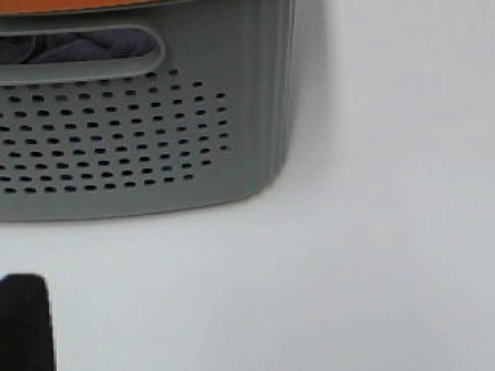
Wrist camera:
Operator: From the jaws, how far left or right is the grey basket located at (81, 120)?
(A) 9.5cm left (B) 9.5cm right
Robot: A
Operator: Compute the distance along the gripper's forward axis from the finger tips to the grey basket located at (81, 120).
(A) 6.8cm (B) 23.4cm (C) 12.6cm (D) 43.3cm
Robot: B
